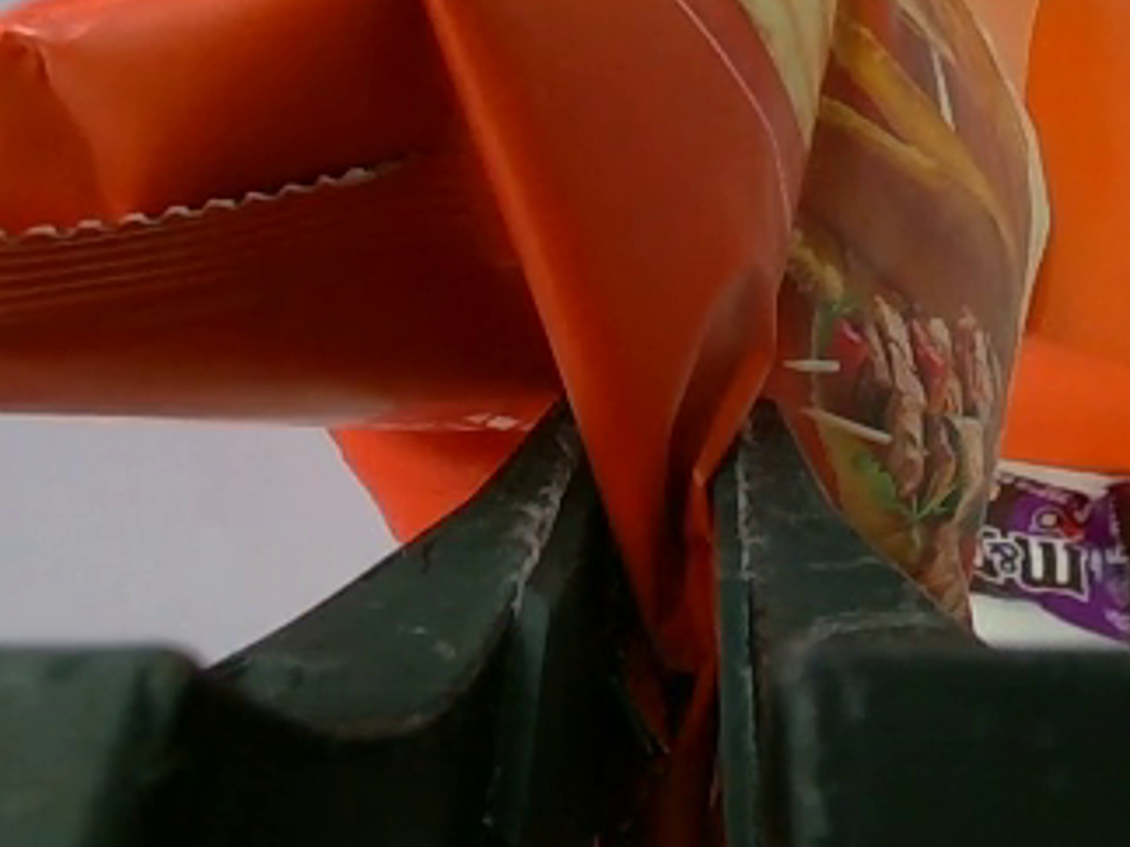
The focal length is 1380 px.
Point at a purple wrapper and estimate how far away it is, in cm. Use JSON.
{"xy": [1065, 551], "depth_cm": 49.8}
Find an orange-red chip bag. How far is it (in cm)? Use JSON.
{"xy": [551, 71], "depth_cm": 11.5}
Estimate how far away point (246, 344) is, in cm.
11.3
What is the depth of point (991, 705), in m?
0.038
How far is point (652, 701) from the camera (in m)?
0.118
